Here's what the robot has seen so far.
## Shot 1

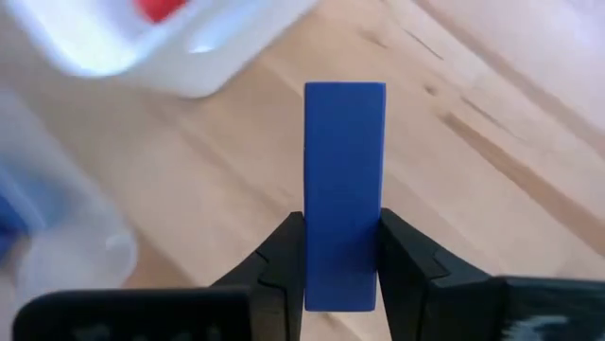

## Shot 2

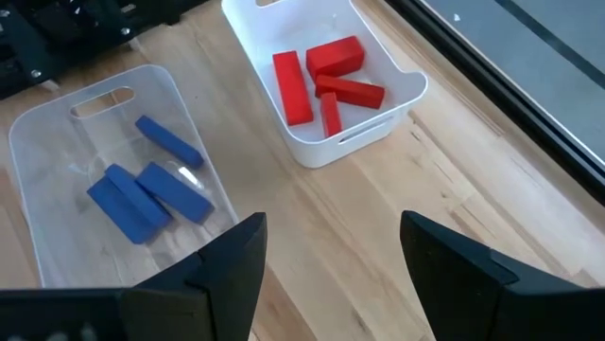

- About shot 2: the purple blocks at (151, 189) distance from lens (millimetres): 300
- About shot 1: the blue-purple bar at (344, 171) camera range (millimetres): 96
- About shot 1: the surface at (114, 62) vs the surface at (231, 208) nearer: surface at (114, 62)
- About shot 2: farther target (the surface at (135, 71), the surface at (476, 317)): surface at (135, 71)
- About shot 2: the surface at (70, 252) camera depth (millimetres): 297
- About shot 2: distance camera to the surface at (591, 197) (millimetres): 328
